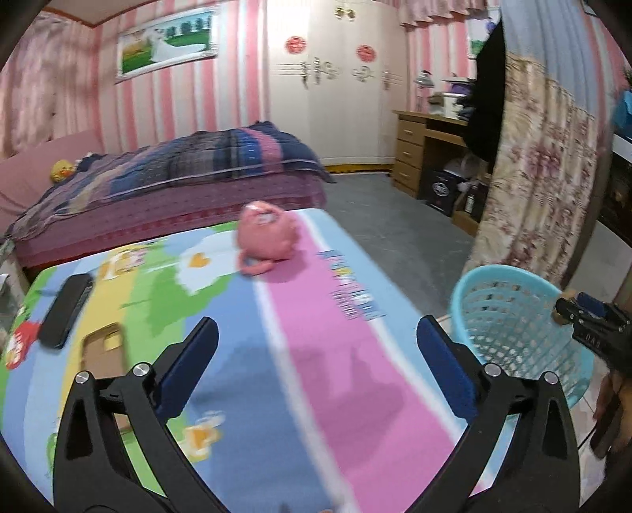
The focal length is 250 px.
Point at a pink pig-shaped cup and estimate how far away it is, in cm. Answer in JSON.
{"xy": [266, 230], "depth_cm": 31.2}
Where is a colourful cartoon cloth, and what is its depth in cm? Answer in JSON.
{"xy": [316, 407], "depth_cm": 17.6}
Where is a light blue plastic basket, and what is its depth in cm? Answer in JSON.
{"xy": [501, 307], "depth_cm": 32.0}
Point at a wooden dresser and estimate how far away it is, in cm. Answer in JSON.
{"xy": [429, 139], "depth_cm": 165.7}
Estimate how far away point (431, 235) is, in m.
1.433
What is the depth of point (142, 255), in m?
0.345
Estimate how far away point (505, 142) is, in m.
0.490
